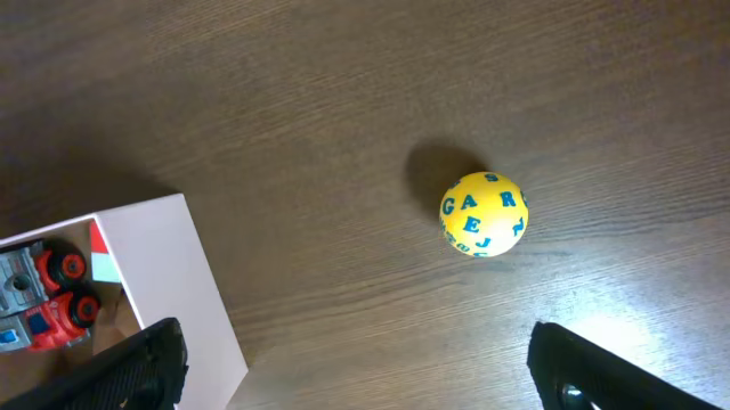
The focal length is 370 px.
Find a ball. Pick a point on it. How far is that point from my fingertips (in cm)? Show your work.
Where the fingertips would meet: pixel (360, 339), depth ≈ 9.5 cm
Ball: pixel (485, 212), depth ≈ 26.1 cm
Ahead = object depth - fingertip depth = 26.1 - 9.5 = 16.6 cm
Right of the fingertips ≈ 8.7 cm
Down from the fingertips ≈ -2.9 cm
Total distance = sqrt(ahead^2 + right^2 + down^2) = sqrt(16.6^2 + 8.7^2 + (-2.9)^2) = 19.0 cm
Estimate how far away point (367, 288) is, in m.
0.34
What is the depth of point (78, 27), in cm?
32.5
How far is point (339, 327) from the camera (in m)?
0.35
